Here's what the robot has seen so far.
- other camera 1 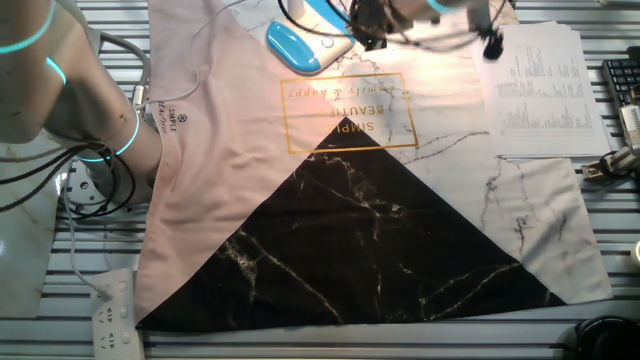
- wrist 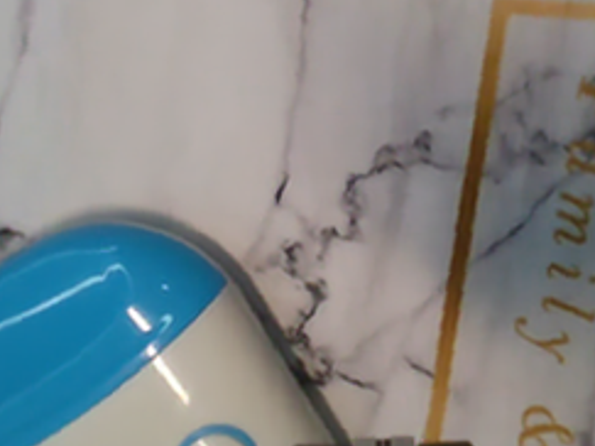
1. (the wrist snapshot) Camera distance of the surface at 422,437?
0.376 metres
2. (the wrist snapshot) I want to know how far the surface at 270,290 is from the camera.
0.371 metres
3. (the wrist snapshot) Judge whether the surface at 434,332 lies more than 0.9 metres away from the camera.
no
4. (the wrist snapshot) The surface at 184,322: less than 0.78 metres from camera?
yes
